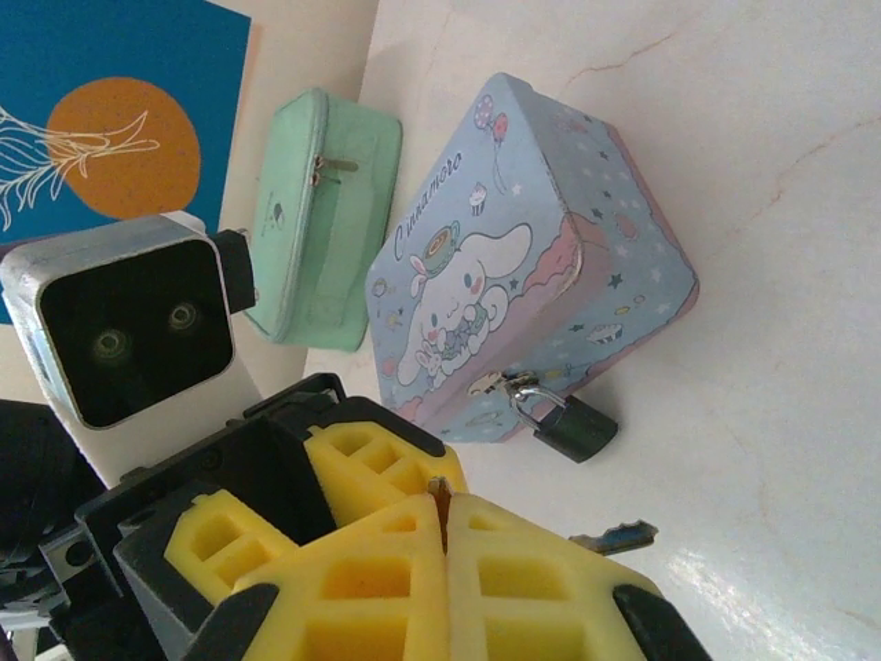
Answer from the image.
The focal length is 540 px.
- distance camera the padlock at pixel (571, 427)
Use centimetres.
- 26.1cm.
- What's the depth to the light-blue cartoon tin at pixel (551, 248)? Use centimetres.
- 21.2cm.
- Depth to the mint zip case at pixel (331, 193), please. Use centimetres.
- 50.0cm.
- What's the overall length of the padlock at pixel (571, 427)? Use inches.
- 2.0in.
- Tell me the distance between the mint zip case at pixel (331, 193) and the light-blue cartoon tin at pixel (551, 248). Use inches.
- 13.2in.
